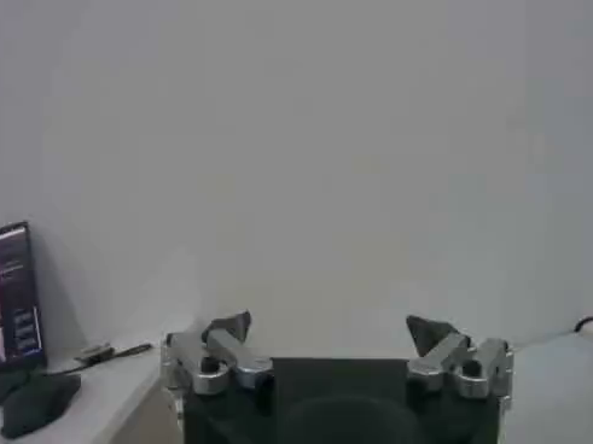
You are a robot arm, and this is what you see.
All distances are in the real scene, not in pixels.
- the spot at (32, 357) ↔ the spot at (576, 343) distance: 0.884 m
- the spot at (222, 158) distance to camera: 0.669 m
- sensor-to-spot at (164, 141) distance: 0.675 m
